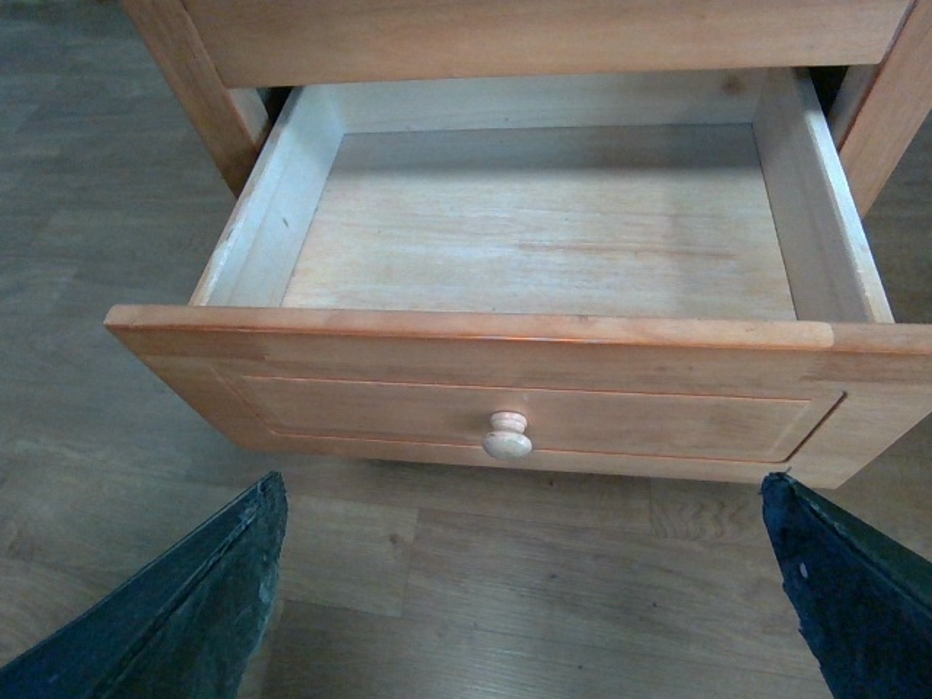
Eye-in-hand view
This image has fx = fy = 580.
If the camera's axes are x right, y down, z forward, what are the coordinates of the round knob relative to the camera, in cm?
(1.9, 4.2, 28.0)

